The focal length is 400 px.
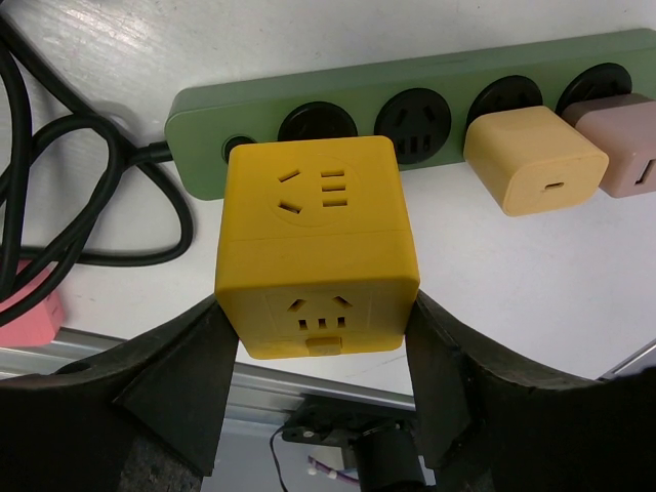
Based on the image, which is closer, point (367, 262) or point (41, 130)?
point (367, 262)

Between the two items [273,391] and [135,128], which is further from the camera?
[273,391]

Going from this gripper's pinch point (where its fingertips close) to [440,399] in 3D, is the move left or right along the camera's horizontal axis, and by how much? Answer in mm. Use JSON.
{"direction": "right", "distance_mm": 30}

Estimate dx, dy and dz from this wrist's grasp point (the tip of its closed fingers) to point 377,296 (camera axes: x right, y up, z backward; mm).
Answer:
(18, 3, 28)

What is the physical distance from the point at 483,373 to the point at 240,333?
8.6cm

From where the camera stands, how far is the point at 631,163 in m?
0.159

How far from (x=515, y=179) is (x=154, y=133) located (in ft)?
0.553

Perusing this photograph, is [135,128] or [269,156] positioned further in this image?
[135,128]

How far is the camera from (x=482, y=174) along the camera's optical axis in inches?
7.09

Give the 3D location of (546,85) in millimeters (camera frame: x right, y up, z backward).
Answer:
(98, 73, -185)

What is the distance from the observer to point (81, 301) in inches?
10.18

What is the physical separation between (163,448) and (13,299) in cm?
21.0

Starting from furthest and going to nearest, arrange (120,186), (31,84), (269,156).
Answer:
(120,186) > (31,84) > (269,156)

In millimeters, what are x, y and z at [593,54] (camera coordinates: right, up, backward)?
(117, 86, -181)

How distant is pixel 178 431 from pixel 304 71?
6.36 inches

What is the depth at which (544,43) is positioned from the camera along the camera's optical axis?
0.641 feet

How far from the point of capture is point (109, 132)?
18.1cm

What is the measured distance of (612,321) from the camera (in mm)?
370

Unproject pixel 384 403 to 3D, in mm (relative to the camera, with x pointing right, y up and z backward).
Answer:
(48, -157, -393)

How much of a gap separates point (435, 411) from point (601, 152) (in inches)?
4.93

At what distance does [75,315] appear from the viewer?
265 mm

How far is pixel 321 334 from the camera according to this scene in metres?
0.140

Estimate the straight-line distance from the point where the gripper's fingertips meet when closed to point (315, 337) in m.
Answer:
0.017

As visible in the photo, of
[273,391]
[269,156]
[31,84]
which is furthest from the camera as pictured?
[273,391]

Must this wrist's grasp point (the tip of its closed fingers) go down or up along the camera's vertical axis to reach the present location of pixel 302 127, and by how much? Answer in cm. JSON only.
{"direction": "up", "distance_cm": 6.9}

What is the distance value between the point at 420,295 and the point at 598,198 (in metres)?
0.213

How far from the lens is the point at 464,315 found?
0.330 metres
